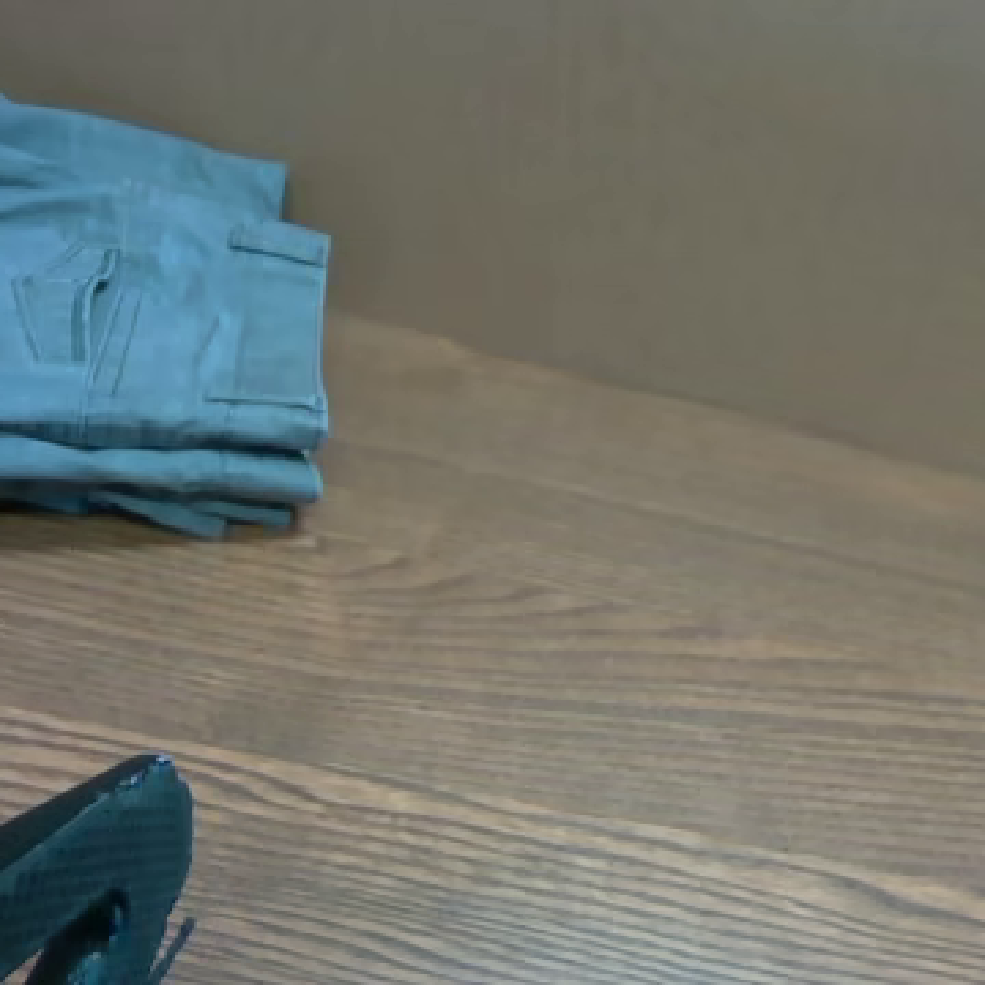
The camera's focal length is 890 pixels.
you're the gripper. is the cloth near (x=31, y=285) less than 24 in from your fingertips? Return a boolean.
true

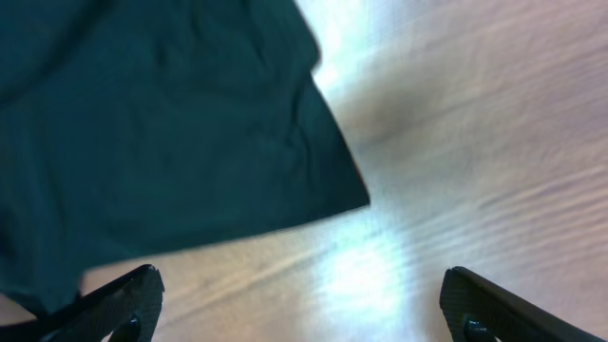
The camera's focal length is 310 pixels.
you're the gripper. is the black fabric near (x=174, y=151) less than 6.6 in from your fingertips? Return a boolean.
false

